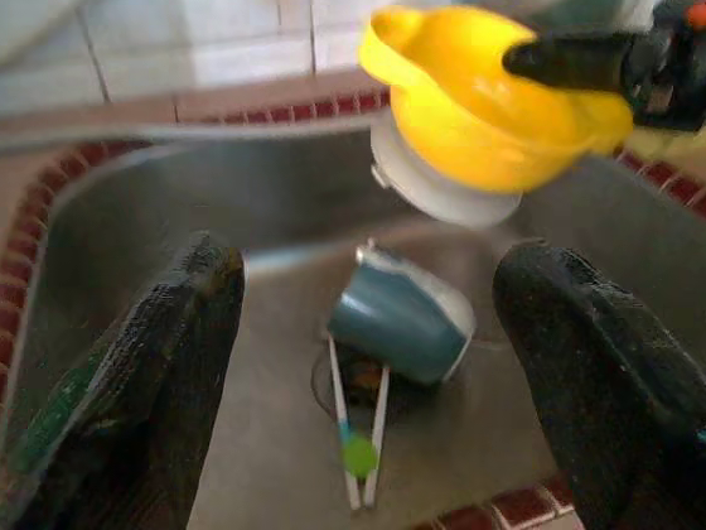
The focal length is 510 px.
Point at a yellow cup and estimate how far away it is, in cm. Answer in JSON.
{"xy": [497, 131], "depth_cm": 22.0}
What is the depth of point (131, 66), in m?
0.43
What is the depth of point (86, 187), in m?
0.36
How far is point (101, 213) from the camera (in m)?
0.37
